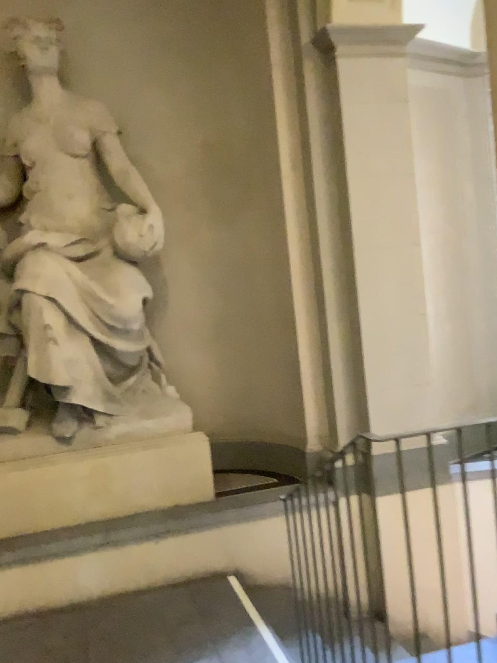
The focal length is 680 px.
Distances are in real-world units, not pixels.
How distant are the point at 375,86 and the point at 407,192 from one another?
0.78m

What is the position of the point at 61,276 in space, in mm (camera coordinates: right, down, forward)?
(-1247, -368, 4506)

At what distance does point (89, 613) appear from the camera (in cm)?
437

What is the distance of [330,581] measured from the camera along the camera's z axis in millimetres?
2598

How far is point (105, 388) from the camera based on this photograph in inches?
189

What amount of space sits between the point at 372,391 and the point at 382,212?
50.9 inches

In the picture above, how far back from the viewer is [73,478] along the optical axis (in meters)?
4.64

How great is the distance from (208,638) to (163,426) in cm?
152

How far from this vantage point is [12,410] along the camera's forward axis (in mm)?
4670

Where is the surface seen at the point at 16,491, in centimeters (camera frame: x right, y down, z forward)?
(-156, 107, 452)

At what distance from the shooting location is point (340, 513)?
96.2 inches

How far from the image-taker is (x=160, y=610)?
4334mm

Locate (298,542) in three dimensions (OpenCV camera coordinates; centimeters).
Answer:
(22, 95, 305)

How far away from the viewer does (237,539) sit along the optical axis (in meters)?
4.78

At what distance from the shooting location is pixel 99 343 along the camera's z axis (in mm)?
4723
